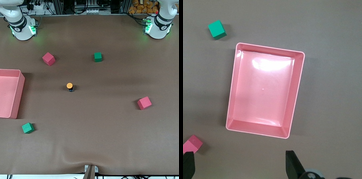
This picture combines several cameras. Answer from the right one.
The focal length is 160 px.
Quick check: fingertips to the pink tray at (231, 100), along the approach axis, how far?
About 0.441 metres

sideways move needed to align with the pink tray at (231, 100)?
Left by 0.057 metres

